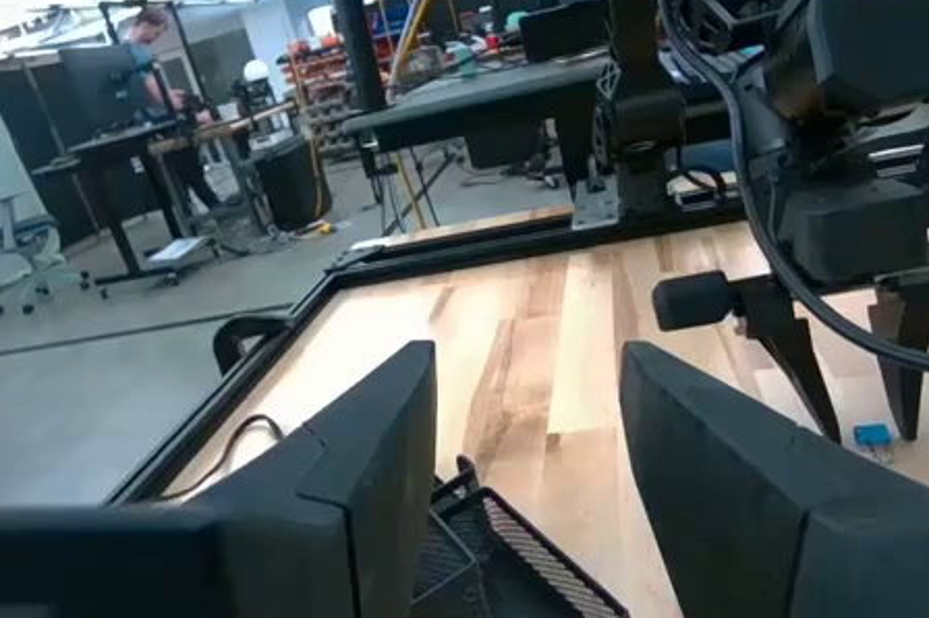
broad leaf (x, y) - No broad leaf visible.
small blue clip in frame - Yes.
